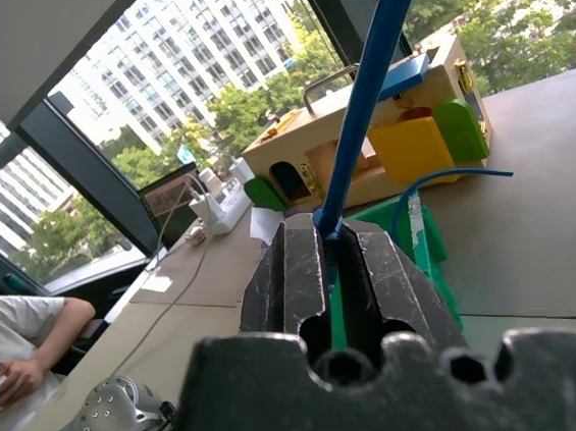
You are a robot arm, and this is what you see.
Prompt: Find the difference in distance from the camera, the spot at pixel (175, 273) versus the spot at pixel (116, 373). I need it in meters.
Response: 0.176

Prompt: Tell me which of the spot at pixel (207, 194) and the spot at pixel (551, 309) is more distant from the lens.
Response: spot at pixel (207, 194)

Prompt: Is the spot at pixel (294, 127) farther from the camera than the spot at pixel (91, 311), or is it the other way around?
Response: spot at pixel (91, 311)

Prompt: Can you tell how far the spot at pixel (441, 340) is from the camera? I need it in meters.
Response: 0.069

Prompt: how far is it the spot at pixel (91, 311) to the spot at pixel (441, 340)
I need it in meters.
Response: 1.230

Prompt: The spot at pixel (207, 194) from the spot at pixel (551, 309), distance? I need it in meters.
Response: 0.651

